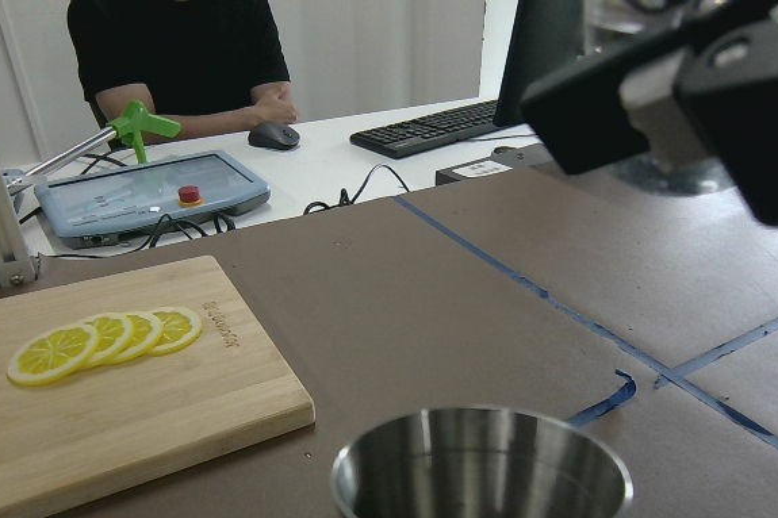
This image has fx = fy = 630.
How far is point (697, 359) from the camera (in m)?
0.468
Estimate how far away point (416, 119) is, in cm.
132.2
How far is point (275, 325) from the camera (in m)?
0.498
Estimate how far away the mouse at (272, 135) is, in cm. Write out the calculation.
Actual size ≈ 9.7 cm
Endpoints: (248, 135), (298, 135)
Size in pixels = 298 − 248 = 50 px
Distance = focal length × actual size / size in pixels = 630 × 9.7 / 50 = 122.2 cm
